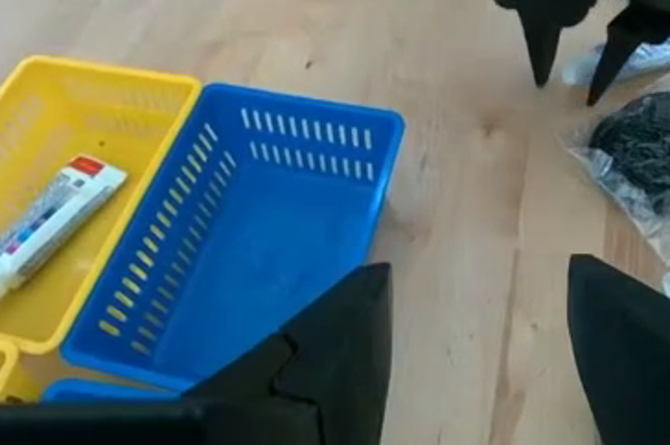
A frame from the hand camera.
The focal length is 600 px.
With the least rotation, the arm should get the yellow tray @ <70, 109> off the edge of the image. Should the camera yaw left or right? right
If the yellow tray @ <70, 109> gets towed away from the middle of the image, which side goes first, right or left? left
